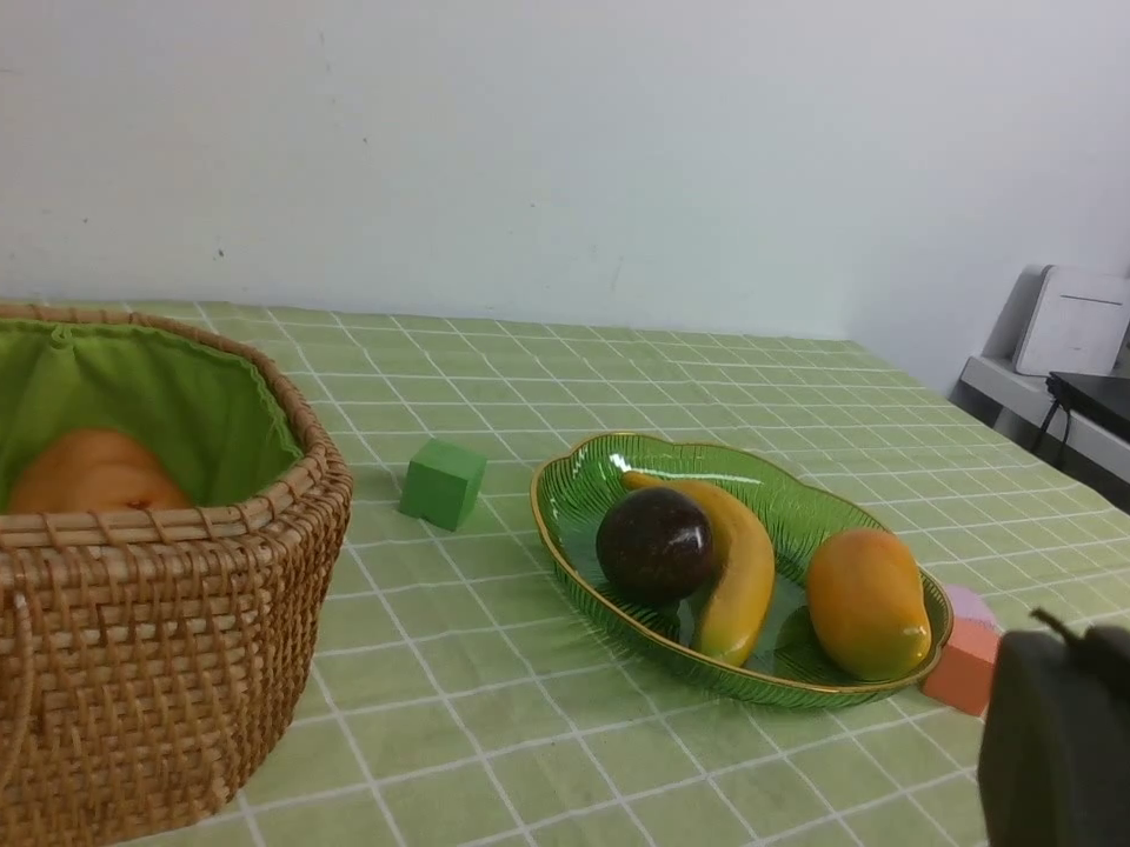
Input: True or false: from the camera, it is false that the banana is left of the green block at (443, 480)?
Output: True.
Input: To bring the green block at (443, 480) toward the banana, should the gripper drag it rightward in the image?
Output: Yes.
Input: After turning this image 90 degrees to the right, is the plate at (789, 509) in the top or bottom half?
Output: Bottom.
